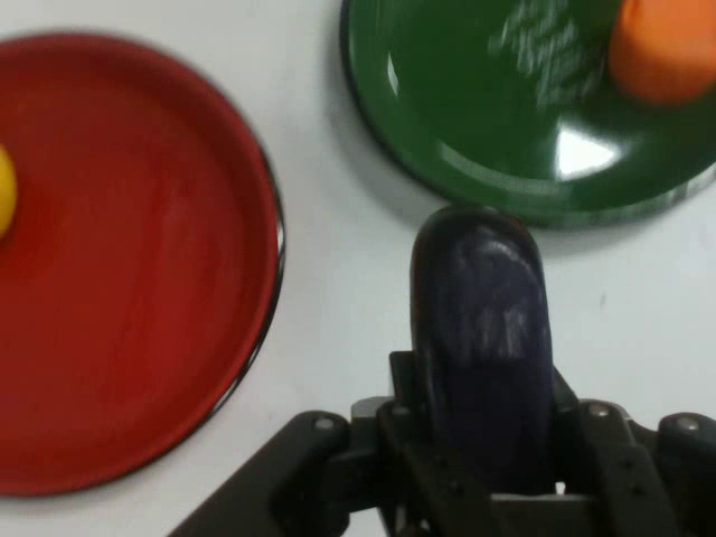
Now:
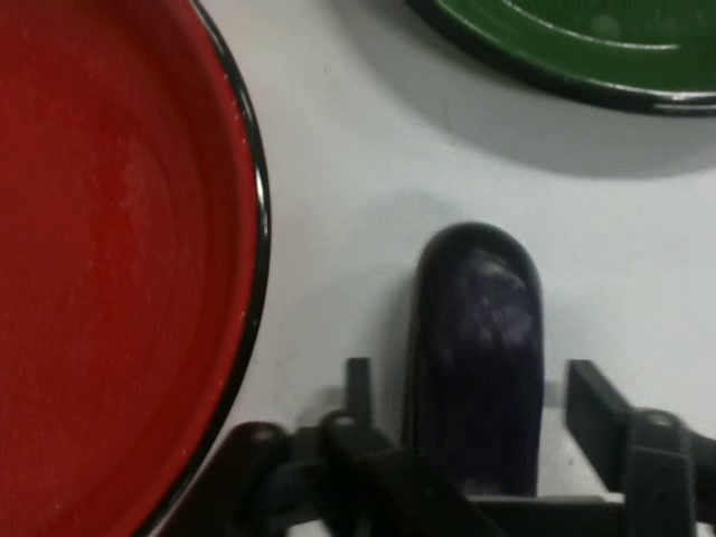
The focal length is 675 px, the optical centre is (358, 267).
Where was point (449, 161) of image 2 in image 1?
[397, 234]
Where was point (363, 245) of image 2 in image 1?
[338, 281]
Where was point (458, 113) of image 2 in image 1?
[406, 206]
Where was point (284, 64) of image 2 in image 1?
[302, 163]
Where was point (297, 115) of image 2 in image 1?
[306, 196]
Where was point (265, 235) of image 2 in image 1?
[280, 268]
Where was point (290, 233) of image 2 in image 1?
[294, 268]
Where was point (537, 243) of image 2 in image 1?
hidden
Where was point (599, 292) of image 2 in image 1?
hidden
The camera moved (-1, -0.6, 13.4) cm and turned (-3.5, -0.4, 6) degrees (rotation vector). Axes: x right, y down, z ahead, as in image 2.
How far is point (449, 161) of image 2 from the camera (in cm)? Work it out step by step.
Same point in image 1: (397, 234)
Lens distortion: small
Corrected for the turn = (397, 234) rotated by (3.5, 0.4, -6) degrees = (396, 188)
Shift in x = 396 - 449 = -53 px
Pixels from centre = 396 - 358 = 38 px
Depth = (focal length * move right - pixels from centre * move ahead) / shift = (675 * (-1) - 38 * 13.4) / (-53) = (-675 - 509.2) / (-53) = -1184.2 / (-53) = 22.3 cm
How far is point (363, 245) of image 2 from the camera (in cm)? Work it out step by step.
Same point in image 1: (338, 281)
Lens distortion: small
Corrected for the turn = (338, 281) rotated by (3.5, 0.4, -6) degrees = (342, 242)
Shift in x = 342 - 363 = -21 px
Pixels from centre = 342 - 358 = -16 px
Depth = (focal length * move right - pixels from centre * move ahead) / shift = (675 * (-1) - (-16) * 13.4) / (-21) = (-675 - (-214.4)) / (-21) = -460.6 / (-21) = 21.9 cm
